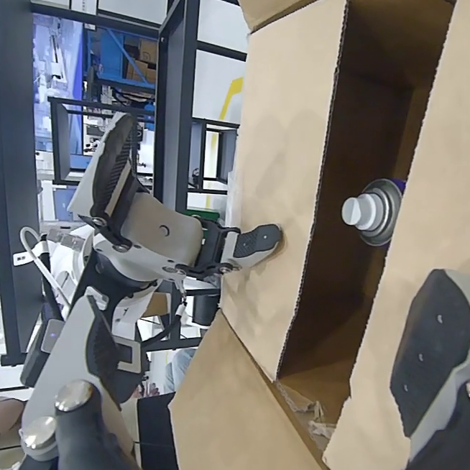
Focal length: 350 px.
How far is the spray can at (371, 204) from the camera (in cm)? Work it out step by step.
True size ≈ 3.8 cm
Opposite edges: (363, 239), (378, 179)
Apparent size = √((378 - 363)² + (239 - 179)²) = 62 px
Distance from the camera = focal length × true size / apparent size = 350 × 3.8 / 62 = 21.5 cm
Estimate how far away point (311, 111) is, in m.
0.21
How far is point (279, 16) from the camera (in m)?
0.22
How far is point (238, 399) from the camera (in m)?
0.26
